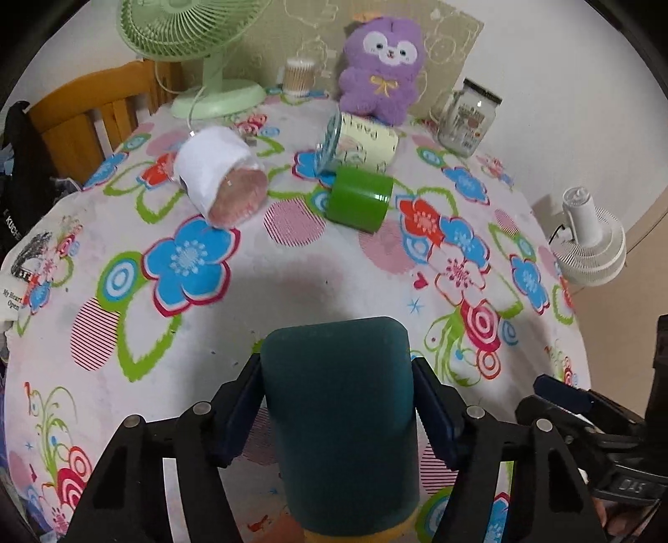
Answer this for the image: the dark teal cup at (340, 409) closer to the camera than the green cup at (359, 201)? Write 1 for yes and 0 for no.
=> 1
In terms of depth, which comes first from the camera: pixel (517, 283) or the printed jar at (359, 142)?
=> the printed jar at (359, 142)
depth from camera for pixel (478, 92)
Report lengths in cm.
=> 26.6 cm
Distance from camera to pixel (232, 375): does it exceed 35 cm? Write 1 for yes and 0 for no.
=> 0
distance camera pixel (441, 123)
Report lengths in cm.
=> 35.5 cm
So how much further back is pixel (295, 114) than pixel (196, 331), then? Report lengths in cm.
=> 17.1 cm
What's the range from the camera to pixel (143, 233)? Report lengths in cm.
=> 18.1 cm
